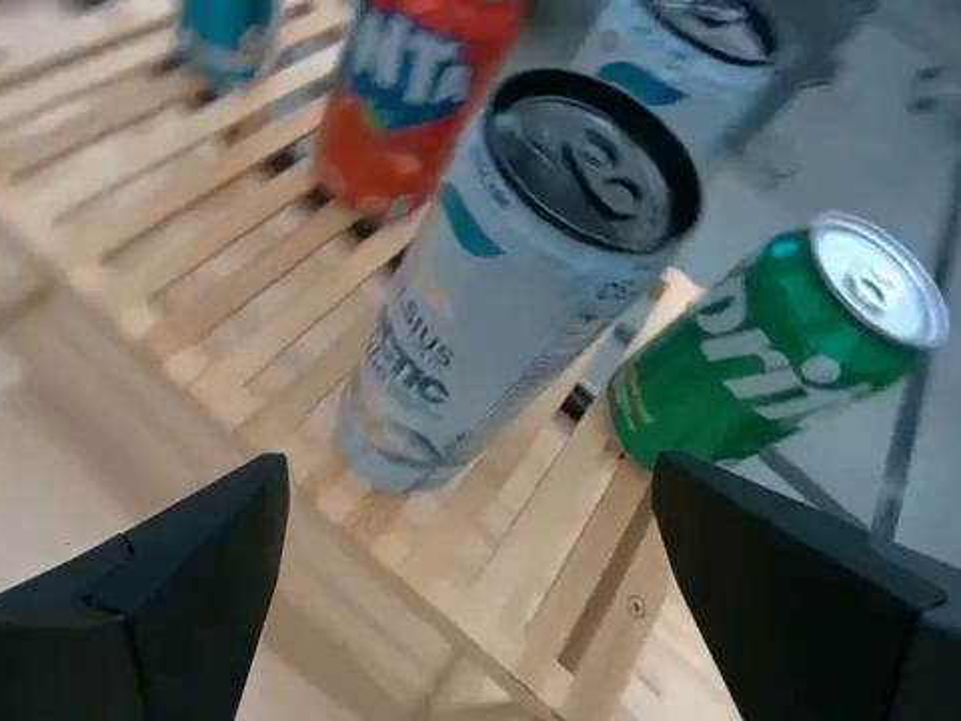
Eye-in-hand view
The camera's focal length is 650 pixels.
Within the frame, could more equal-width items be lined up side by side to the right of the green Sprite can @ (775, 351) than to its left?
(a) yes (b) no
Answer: b
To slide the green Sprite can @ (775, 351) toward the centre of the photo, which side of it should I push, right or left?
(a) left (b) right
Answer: b
